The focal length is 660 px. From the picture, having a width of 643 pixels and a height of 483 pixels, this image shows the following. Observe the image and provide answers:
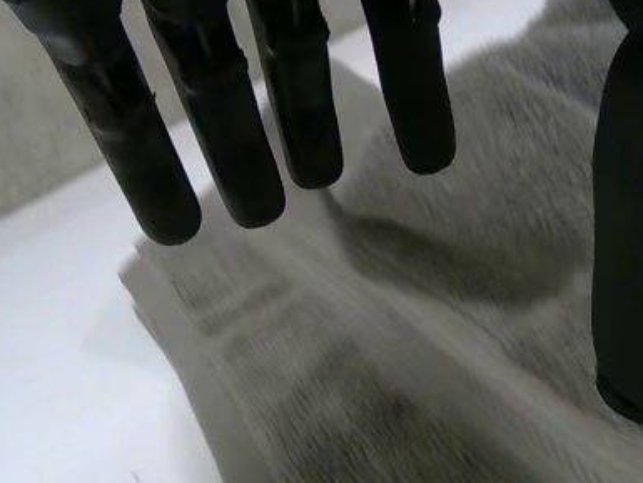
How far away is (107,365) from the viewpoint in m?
0.34

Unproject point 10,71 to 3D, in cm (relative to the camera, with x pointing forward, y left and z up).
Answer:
(71.3, 30.8, 16.8)

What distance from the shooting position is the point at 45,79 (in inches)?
28.60

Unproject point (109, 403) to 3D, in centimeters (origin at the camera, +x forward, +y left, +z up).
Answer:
(30.7, 9.6, -7.5)

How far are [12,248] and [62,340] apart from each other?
10.05 inches

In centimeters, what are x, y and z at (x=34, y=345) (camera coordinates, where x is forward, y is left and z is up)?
(39.5, 16.5, -6.1)

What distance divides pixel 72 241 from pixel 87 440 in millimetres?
283

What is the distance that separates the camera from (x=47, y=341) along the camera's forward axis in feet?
1.28

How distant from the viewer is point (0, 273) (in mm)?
548

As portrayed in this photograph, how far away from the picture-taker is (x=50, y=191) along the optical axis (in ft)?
2.47

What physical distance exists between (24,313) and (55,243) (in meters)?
0.12

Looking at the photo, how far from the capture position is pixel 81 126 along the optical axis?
75.0 cm

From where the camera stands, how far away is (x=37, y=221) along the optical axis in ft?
2.16

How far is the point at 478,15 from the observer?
67.3cm

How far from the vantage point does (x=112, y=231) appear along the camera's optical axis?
52.4 cm
